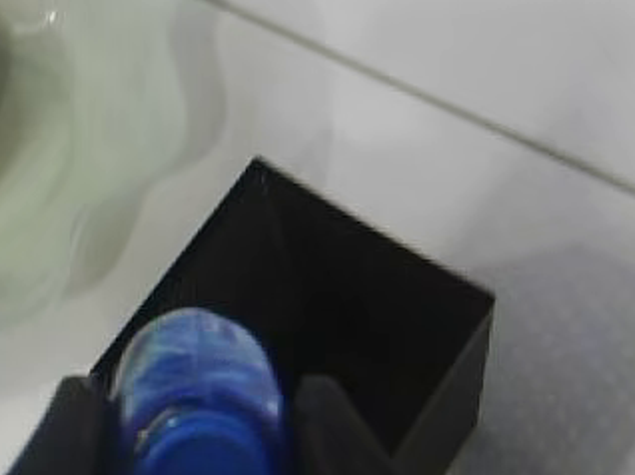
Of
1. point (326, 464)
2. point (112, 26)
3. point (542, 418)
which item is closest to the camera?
point (326, 464)

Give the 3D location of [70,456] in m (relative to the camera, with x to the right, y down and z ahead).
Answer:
(-0.024, 0.021, 0.094)

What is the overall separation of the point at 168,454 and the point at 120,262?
28.2 centimetres

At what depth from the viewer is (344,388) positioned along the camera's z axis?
33.5 centimetres

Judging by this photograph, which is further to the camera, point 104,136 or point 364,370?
point 104,136

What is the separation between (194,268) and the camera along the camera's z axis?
0.841 feet

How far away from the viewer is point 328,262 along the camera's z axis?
279mm

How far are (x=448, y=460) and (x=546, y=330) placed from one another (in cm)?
5.9

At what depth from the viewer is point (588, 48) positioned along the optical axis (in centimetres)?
38.5

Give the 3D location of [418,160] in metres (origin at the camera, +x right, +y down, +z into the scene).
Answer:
(0.038, -0.029, 0.375)

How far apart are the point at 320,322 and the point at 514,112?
0.12m

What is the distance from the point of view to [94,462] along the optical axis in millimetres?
93

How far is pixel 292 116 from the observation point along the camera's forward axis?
390 millimetres

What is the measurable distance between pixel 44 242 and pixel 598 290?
203 millimetres

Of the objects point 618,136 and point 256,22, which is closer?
point 618,136

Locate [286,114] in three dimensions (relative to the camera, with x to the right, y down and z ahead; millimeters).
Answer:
(-12, -49, 391)

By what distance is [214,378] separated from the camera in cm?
10.5

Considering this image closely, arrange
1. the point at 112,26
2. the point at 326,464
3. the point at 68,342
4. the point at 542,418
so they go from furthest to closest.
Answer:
the point at 112,26 > the point at 68,342 > the point at 542,418 > the point at 326,464

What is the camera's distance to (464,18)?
398mm

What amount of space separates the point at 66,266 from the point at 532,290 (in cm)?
15.8

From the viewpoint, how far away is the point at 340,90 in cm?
39.2

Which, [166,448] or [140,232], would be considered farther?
[140,232]

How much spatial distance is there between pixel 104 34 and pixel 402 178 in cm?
13.8
